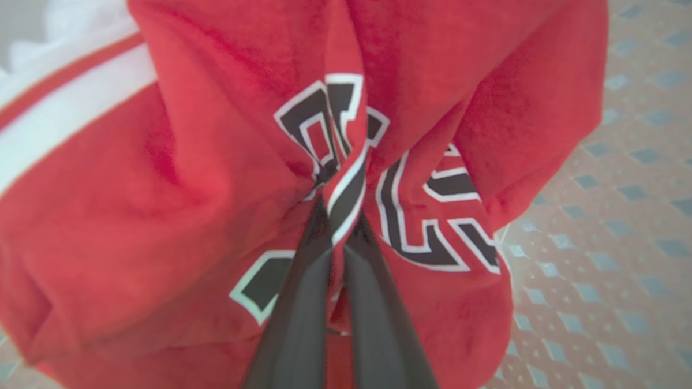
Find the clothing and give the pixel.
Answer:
[196,172]

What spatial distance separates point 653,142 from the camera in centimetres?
8.0

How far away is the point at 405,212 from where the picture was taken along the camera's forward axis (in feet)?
0.364

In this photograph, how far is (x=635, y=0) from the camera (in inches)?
3.20

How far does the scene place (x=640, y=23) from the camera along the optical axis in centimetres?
8.1

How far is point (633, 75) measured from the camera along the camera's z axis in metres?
0.084

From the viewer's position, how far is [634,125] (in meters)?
0.085

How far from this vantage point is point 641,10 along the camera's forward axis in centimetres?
8.0

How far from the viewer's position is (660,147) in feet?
0.255
